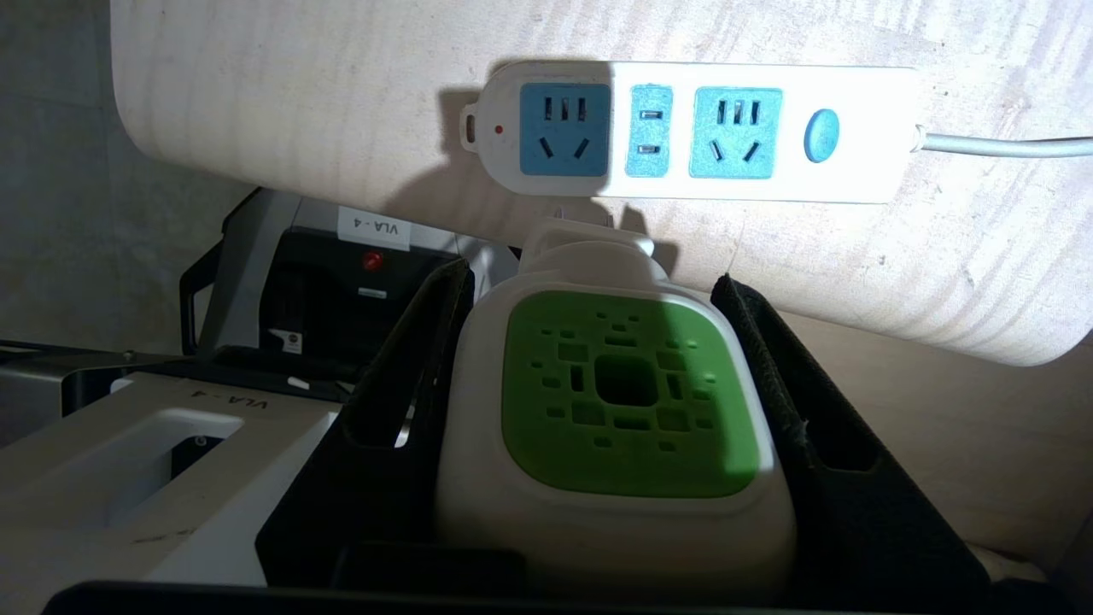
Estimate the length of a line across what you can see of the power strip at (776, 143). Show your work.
Real size ≈ 4.9 cm
Opposite edges: (775, 201), (778, 66)
Size in pixels = √((778 - 775)² + (201 - 66)²) = 135 px
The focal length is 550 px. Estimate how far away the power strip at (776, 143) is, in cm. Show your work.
Distance from the camera = focal length × real size / size in pixels = 550 × 4.9 / 135 = 20.0 cm
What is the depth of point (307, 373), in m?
0.497
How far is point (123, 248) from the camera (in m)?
1.010
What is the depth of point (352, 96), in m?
0.230
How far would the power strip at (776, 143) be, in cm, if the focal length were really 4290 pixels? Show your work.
Distance from the camera = focal length × real size / size in pixels = 4290 × 4.9 / 135 = 155.7 cm
